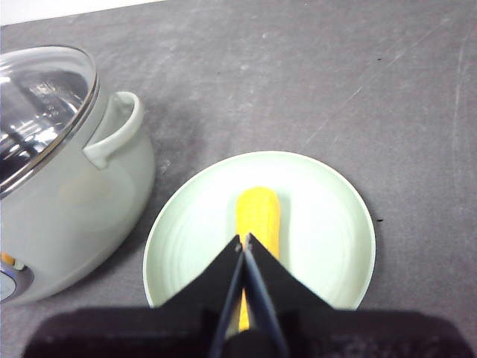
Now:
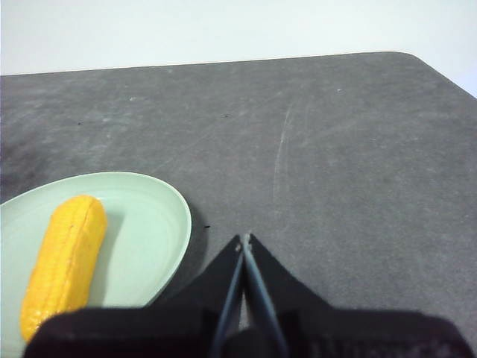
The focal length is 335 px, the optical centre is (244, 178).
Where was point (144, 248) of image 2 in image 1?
[319, 241]
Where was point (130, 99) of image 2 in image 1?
[263, 36]
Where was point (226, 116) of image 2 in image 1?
[379, 60]
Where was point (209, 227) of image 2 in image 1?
[382, 221]
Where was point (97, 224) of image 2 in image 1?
[276, 218]
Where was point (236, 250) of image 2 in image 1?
on the gripper
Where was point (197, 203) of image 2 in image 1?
[364, 187]
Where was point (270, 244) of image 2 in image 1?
[457, 251]
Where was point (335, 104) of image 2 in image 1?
out of view
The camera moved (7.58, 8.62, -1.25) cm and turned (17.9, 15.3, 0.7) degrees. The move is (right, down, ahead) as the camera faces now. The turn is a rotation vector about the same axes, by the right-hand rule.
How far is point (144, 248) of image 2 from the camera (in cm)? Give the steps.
In image 1: (319, 241)
Lens distortion: small
With the camera's turn undone = (319, 241) rotated by (-17.9, -15.3, -0.7) degrees = (232, 357)
Disparity in y = 357 - 248 = 109 px
Pixels from centre = 357 - 178 = 179 px
Depth = (focal length * move down - pixels from centre * move ahead) / disparity = (335 * 8.62 - 179 * (-1.25)) / 109 = (2887.7 - (-223.75)) / 109 = 3111.45 / 109 = 28.5 cm
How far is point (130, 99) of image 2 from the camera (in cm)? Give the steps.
In image 1: (263, 36)
Lens distortion: small
With the camera's turn undone = (263, 36) rotated by (-17.9, -15.3, -0.7) degrees = (173, 147)
Disparity in y = 147 - 99 = 48 px
Pixels from centre = 147 - 178 = -31 px
Depth = (focal length * move down - pixels from centre * move ahead) / disparity = (335 * 8.62 - (-31) * (-1.25)) / 48 = (2887.7 - 38.75) / 48 = 2848.95 / 48 = 59.4 cm
